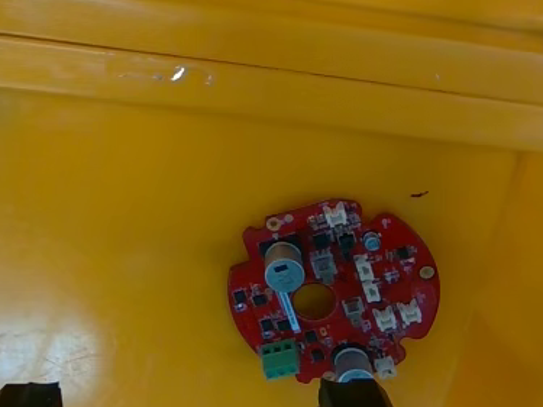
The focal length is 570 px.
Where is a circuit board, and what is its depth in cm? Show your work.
Position in the image: (378, 284)
Edges: (228, 296), (440, 284)
Span in the image = √((440 − 228)² + (296 − 284)²) = 212 px
Physical span ≈ 9.2 cm
Distance from the camera = focal length × physical span ÷ span in the image = 570 × 9.2 ÷ 212 = 24.7 cm
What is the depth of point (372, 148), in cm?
24.2
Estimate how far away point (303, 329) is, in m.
0.258
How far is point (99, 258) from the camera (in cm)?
25.1
